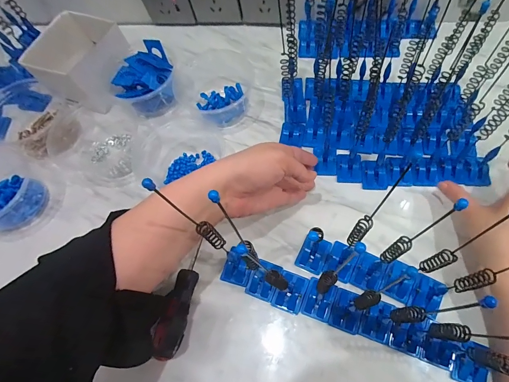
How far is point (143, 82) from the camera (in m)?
0.43
